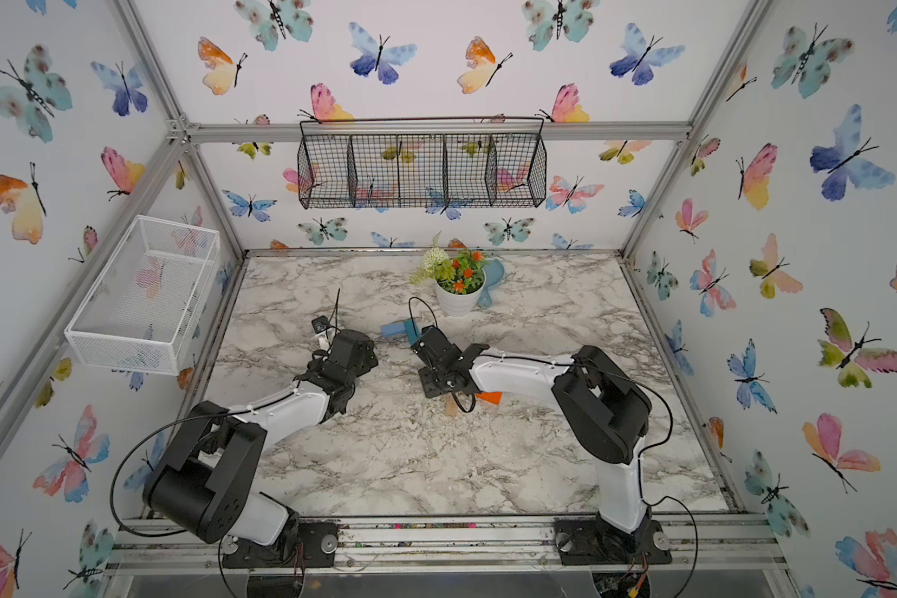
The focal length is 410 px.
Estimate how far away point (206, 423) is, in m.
0.47
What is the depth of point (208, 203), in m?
1.09
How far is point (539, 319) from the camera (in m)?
1.09
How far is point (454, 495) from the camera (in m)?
0.81
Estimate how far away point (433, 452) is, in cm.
86.6
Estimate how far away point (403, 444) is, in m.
0.88
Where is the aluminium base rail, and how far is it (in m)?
(385, 539), 0.771 m
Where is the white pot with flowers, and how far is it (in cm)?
(460, 277), 98.9 cm
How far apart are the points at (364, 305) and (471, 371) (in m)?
0.50
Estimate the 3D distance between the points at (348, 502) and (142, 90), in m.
0.94
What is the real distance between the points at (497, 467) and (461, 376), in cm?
28.1
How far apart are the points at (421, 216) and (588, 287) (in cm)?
51.7
